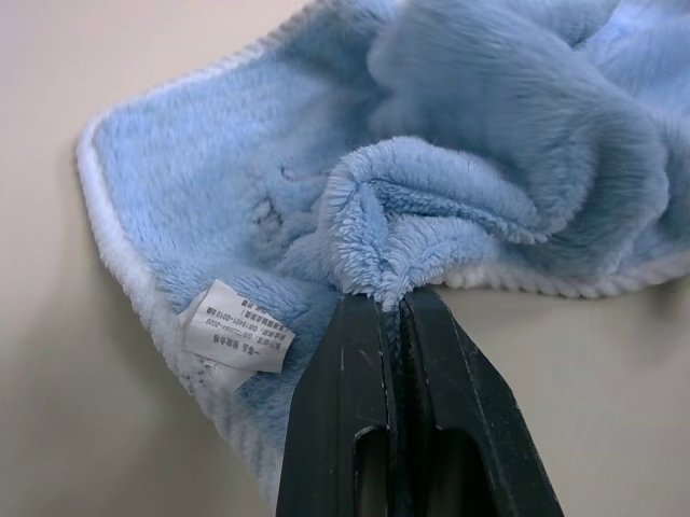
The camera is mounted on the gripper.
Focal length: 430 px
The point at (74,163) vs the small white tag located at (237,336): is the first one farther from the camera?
yes
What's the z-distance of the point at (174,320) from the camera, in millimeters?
101 millimeters from the camera.
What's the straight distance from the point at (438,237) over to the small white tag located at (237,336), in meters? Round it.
About 0.05 meters apart.
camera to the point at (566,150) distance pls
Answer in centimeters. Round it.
Looks like 9 centimeters.
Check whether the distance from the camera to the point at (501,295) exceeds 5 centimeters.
yes
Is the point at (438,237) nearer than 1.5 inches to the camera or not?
no
